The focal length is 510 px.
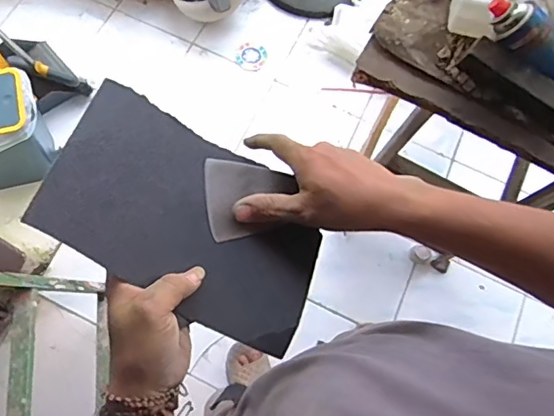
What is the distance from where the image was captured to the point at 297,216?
411 millimetres

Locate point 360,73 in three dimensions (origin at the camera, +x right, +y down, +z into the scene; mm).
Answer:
(128, -213, 804)

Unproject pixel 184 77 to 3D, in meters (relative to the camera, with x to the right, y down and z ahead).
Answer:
(-0.309, -0.433, 1.617)

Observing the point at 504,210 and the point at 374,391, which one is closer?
the point at 374,391

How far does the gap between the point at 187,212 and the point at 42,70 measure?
47.41 inches

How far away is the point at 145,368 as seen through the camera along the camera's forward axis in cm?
33.2

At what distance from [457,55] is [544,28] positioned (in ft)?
0.390

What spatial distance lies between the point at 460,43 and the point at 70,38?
1.258 metres

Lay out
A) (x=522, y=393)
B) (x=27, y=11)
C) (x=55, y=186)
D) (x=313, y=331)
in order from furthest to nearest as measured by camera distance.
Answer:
(x=27, y=11), (x=313, y=331), (x=55, y=186), (x=522, y=393)

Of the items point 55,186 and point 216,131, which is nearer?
point 55,186

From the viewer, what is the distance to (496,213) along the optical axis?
0.410 metres

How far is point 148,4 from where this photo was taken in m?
1.565

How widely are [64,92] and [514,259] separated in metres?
1.340

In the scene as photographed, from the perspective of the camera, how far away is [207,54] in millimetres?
1586

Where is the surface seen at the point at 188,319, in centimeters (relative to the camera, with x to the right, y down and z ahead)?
(-6.8, 8.4, 38.7)

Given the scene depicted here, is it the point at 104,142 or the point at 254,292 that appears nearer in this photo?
the point at 104,142

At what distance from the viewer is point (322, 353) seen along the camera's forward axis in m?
0.438

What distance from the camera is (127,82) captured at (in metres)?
1.598

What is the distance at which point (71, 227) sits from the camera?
329 mm

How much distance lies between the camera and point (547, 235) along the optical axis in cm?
40.9

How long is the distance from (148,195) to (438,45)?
0.613 metres

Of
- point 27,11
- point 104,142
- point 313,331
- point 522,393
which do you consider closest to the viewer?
point 522,393

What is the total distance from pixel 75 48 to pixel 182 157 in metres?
1.380
